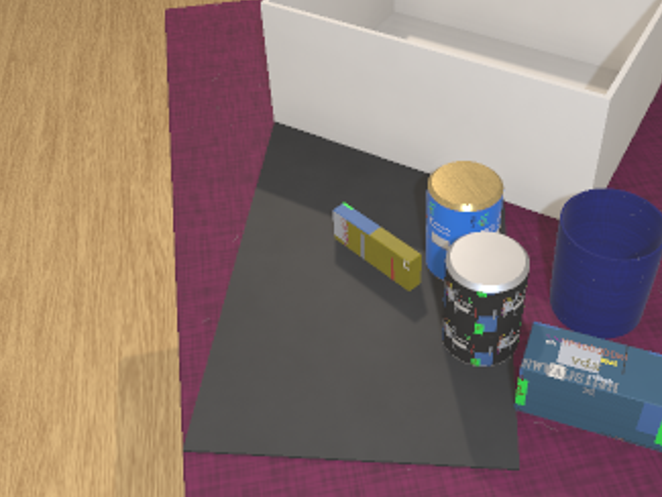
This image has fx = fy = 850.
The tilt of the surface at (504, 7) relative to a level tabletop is 90°.
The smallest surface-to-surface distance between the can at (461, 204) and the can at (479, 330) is 1.1 inches.
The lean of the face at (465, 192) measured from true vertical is 90°.
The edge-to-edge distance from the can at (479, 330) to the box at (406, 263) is 2.0 inches.
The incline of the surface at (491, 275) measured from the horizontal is 2°.
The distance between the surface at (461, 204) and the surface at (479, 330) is 4.7 inches.
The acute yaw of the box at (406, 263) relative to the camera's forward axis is 40°.
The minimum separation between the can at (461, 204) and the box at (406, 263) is 0.6 inches.
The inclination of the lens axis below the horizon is 45°.
